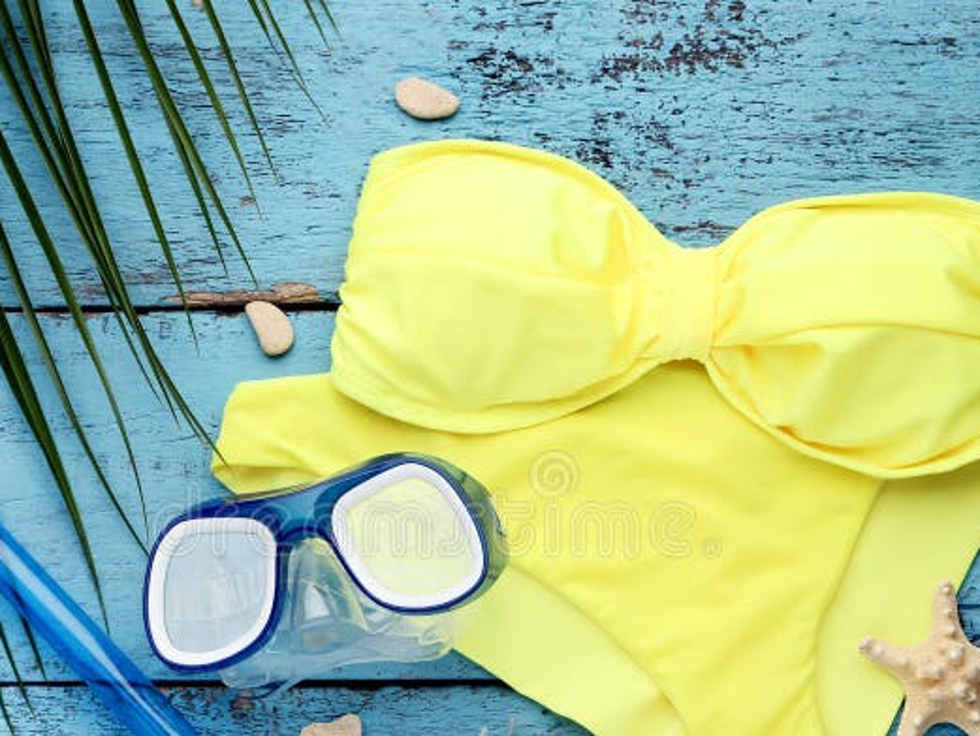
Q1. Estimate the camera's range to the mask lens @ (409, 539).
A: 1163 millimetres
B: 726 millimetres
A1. B

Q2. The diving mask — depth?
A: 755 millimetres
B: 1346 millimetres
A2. A

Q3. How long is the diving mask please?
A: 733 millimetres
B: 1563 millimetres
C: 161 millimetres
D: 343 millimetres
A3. C

